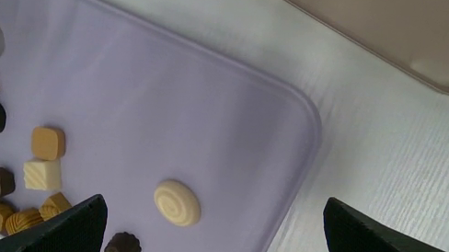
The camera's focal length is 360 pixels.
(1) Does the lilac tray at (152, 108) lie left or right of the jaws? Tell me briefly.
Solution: Looks like left.
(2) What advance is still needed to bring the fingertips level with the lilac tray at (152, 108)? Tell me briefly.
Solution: Still 0.118 m.
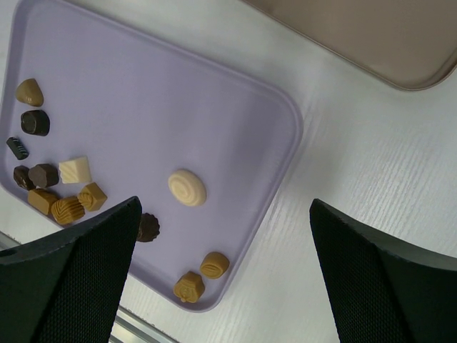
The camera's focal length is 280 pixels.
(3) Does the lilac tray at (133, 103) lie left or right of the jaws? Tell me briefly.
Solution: Looks like left.
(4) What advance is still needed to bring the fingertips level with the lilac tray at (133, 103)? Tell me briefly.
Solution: Still 0.135 m.
